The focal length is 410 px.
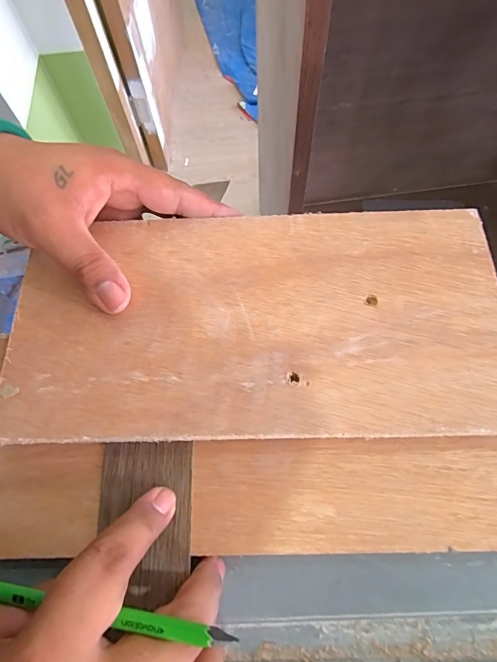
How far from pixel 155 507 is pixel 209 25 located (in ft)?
6.495

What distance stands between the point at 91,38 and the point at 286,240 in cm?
98.0

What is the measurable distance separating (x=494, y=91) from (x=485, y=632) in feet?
2.827

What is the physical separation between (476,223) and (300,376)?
147mm

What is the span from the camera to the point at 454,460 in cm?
21.8

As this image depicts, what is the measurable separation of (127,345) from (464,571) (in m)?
0.216

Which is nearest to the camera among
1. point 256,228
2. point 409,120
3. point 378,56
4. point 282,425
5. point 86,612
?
point 86,612

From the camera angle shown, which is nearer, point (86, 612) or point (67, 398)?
point (86, 612)

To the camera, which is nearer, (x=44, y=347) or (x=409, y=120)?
(x=44, y=347)

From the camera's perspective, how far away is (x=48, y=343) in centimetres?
22.8

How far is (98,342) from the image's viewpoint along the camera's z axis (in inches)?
8.95

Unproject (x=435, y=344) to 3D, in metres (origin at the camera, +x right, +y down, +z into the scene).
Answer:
(0.102, 0.007, 0.223)

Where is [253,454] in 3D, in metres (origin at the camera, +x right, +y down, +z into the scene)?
(0.002, 0.067, 0.222)

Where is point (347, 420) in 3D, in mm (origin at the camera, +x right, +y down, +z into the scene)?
(51, 46, 208)

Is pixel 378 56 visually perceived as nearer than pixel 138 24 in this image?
Yes

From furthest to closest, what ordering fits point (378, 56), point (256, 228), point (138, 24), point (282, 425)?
point (138, 24) → point (378, 56) → point (256, 228) → point (282, 425)

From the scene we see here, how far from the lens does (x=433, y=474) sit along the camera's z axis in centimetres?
21.6

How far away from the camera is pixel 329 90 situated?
0.711m

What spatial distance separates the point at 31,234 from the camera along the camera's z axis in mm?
215

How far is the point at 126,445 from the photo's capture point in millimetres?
223

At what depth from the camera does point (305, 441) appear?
0.223m

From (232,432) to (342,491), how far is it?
2.61 inches
